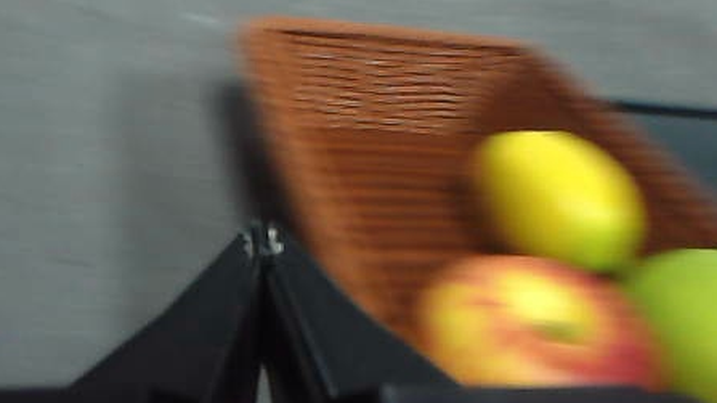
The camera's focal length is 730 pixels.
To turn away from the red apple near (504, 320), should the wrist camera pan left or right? left
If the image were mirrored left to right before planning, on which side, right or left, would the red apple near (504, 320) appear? left
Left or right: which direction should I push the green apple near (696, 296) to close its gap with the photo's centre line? left
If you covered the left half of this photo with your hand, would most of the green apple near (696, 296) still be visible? yes
